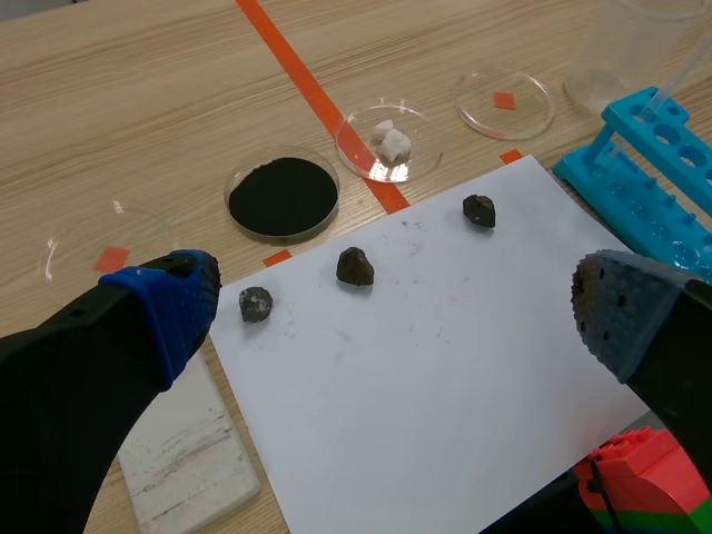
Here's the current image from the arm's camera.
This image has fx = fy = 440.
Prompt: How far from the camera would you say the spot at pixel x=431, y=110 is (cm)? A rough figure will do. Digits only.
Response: 40

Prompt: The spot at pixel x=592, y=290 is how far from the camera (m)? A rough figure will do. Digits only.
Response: 0.10

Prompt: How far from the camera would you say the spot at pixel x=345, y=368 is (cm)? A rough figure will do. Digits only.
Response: 28

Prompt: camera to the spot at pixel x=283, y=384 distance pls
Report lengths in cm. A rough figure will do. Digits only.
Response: 28

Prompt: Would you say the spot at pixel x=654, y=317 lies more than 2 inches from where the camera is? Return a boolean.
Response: True

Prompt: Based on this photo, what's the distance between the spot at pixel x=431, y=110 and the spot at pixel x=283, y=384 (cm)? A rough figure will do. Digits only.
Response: 28

